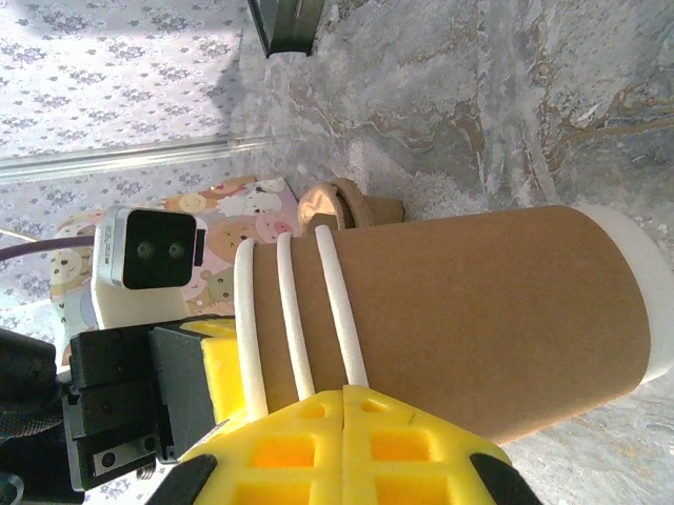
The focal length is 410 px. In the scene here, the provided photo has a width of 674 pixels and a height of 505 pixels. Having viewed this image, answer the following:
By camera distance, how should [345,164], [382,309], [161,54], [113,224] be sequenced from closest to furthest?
[382,309] < [113,224] < [345,164] < [161,54]

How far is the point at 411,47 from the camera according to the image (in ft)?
0.817

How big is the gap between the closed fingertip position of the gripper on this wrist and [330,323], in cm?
2.0

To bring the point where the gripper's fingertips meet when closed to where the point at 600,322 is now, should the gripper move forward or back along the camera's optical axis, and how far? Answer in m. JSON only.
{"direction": "forward", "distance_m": 0.018}

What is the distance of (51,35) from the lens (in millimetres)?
553

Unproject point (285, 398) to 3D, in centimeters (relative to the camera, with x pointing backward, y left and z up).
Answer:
(-9.5, 1.2, -3.4)

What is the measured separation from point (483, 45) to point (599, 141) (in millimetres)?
77

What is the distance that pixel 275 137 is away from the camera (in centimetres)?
56.1

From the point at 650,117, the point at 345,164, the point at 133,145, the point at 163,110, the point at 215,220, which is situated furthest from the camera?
the point at 133,145

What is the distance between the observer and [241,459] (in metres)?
0.063

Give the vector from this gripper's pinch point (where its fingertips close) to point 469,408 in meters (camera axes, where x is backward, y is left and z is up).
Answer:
(-0.009, -0.032, -0.004)

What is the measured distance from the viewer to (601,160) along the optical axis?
0.514 ft

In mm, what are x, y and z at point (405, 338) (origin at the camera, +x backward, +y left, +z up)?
(-100, -16, -21)

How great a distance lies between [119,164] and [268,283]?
3.036 ft

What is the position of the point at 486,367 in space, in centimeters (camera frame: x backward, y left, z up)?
(-10.3, -3.7, -2.9)

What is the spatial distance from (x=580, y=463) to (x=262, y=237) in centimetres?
34.9

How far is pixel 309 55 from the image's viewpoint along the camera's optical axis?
39.4 cm

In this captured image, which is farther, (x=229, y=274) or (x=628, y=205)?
(x=229, y=274)

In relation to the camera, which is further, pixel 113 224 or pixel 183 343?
pixel 113 224

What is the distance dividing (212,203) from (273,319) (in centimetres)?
41.9

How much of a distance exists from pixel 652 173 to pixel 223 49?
26.73 inches

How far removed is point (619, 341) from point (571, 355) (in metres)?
0.016

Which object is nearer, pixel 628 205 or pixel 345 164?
pixel 628 205

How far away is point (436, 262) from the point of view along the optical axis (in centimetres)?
11.1

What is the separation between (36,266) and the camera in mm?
804

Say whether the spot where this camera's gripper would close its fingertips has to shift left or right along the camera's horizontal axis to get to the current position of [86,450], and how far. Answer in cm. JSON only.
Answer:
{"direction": "left", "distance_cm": 11.0}

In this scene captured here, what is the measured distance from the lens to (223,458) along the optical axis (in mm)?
63
